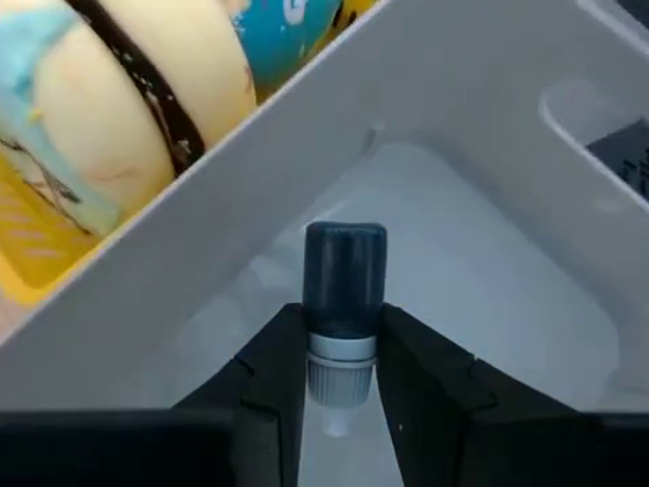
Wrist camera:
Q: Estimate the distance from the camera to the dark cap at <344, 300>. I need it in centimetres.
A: 9.3 centimetres.
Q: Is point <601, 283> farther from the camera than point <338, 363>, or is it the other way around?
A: Point <601, 283>.
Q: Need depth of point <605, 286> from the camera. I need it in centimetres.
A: 15.4 centimetres.
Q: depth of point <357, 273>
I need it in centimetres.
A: 9.3 centimetres.
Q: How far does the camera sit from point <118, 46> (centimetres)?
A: 9.6 centimetres.
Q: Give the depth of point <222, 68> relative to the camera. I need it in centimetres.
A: 11.0 centimetres.
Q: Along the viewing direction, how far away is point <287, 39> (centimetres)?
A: 14.1 centimetres.
